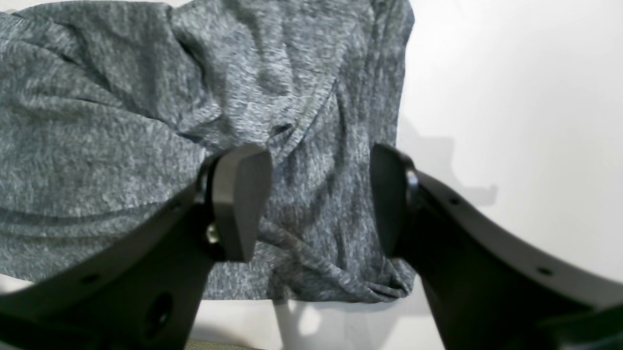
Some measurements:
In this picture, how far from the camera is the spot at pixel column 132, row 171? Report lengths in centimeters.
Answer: Roughly 18.1 cm.
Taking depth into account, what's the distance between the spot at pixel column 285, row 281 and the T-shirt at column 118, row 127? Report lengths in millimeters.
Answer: Roughly 153 mm.
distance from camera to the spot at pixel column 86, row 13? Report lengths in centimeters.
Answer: Roughly 18.2 cm.
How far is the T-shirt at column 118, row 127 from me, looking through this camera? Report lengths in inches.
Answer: Roughly 7.1 in.
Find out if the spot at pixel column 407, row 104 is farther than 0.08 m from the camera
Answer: Yes.
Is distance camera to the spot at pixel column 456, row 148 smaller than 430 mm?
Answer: Yes.
